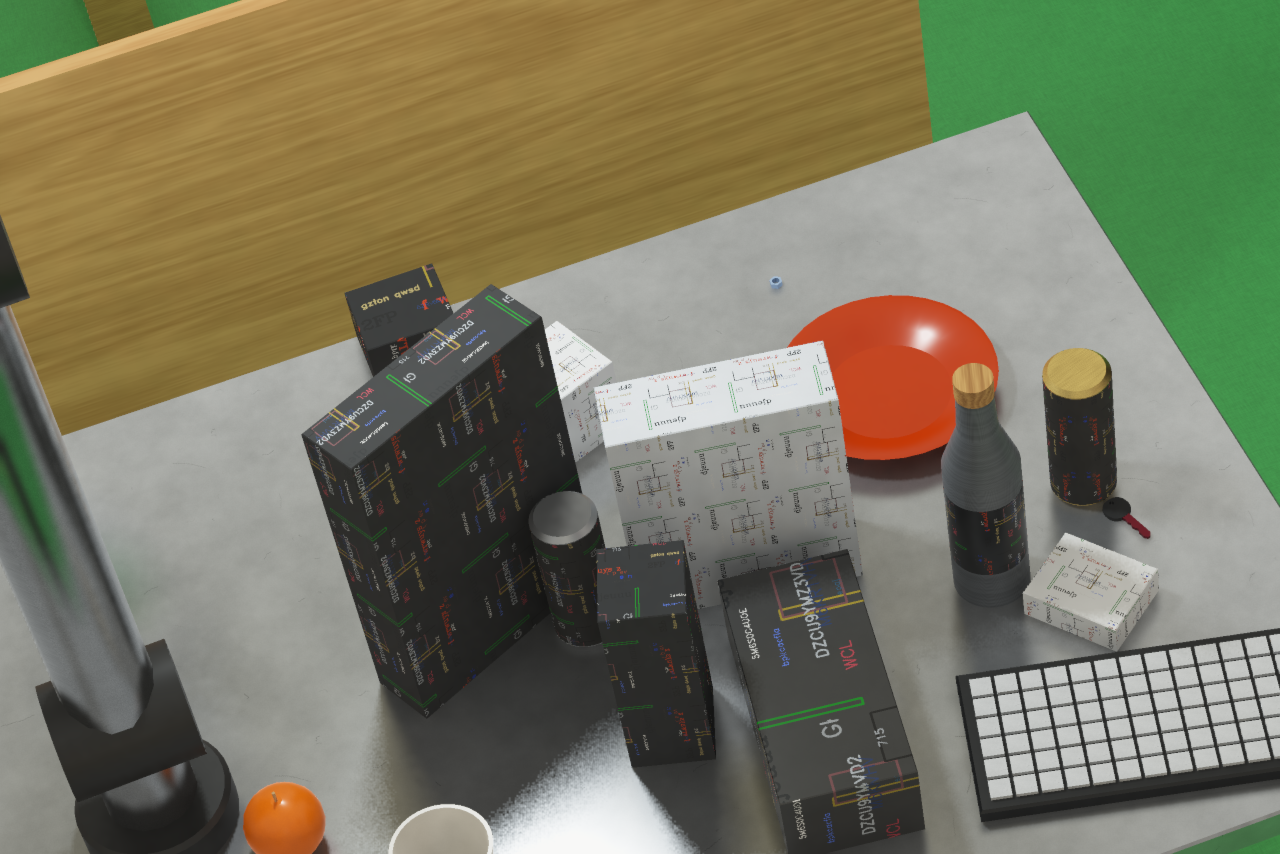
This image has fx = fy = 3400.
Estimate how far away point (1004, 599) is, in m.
2.626
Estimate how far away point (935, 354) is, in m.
2.812
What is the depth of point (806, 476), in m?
2.576
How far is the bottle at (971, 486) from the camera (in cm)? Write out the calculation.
Real size ≈ 6.0 cm
Edges: (943, 489), (1022, 481)
Apparent size = √((1022 − 943)² + (489 − 481)²) = 79 px
Distance = focal length × real size / apparent size = 3400 × 6.0 / 79 = 258.2 cm
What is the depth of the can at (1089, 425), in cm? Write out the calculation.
Real size ≈ 5.2 cm
Edges: (1046, 429), (1114, 424)
Apparent size = √((1114 − 1046)² + (429 − 424)²) = 68 px
Distance = focal length × real size / apparent size = 3400 × 5.2 / 68 = 260.0 cm
